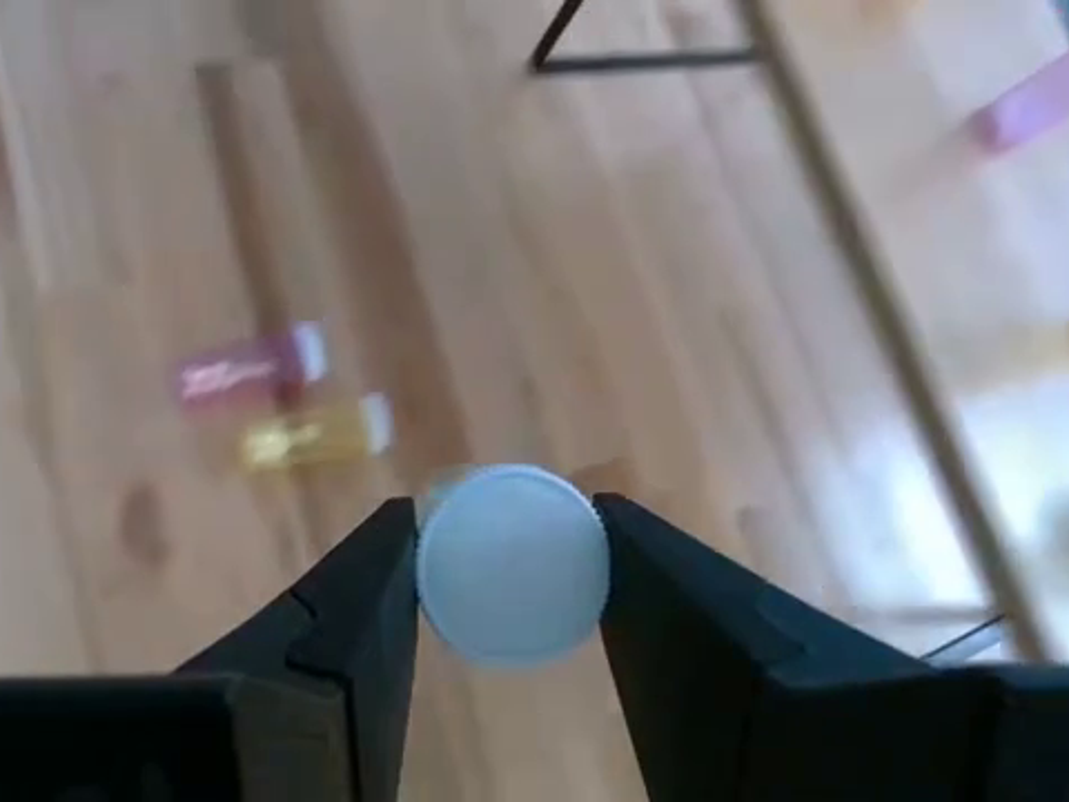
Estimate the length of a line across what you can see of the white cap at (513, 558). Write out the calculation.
True span ≈ 2.5 cm
Opposite edges: (513, 466), (513, 664)
Apparent span = 664 - 466 = 198 px
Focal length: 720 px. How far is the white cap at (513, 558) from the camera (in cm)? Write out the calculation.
Depth = focal length × true span / apparent span = 720 × 2.5 / 198 = 9.1 cm
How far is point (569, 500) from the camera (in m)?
0.095
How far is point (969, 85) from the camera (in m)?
0.311
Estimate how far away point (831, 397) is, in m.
0.436
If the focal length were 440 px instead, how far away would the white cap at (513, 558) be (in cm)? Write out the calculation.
Depth = focal length × true span / apparent span = 440 × 2.5 / 198 = 5.6 cm
